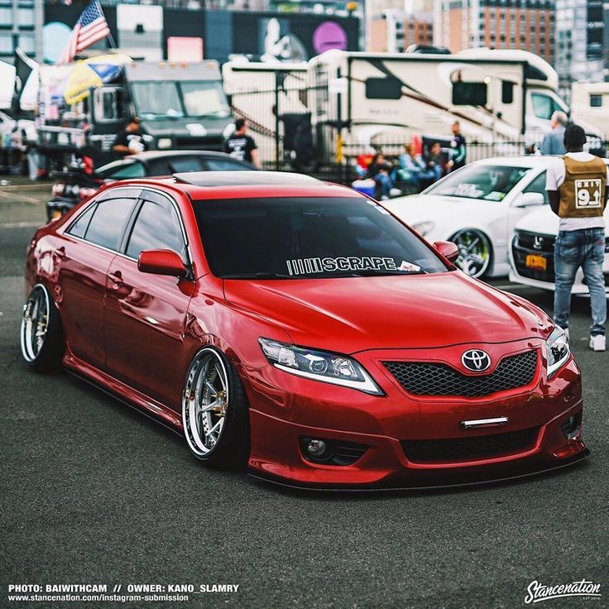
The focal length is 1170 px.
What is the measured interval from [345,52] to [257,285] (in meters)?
23.4

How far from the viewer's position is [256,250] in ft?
20.6

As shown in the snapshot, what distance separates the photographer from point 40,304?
7.88 m

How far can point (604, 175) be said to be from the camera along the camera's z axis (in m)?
9.02

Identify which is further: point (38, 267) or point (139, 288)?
point (38, 267)

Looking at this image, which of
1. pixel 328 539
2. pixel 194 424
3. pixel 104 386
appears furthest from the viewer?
pixel 104 386

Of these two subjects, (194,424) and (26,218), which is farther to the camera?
(26,218)

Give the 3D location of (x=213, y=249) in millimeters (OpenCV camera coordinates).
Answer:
(-488, -293, 6219)

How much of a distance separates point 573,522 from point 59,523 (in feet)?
6.97

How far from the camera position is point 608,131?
33.1m

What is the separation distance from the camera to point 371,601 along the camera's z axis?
3947 mm

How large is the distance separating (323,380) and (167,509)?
876 millimetres

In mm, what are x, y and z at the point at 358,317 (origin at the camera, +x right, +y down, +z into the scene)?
(253, 60, 5445)

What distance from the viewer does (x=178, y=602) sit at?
3.96m

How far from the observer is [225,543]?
4586 millimetres

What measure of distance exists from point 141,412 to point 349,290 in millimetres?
1442

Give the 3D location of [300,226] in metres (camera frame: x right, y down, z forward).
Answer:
(-0.02, -0.43, 6.48)

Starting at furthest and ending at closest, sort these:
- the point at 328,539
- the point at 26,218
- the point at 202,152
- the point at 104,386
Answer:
1. the point at 26,218
2. the point at 202,152
3. the point at 104,386
4. the point at 328,539

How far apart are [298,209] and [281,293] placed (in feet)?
3.15

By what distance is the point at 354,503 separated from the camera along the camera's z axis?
5090mm

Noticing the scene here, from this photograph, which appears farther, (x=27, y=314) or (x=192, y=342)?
(x=27, y=314)

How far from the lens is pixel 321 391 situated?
506 cm

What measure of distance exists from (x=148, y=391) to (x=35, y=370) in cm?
194
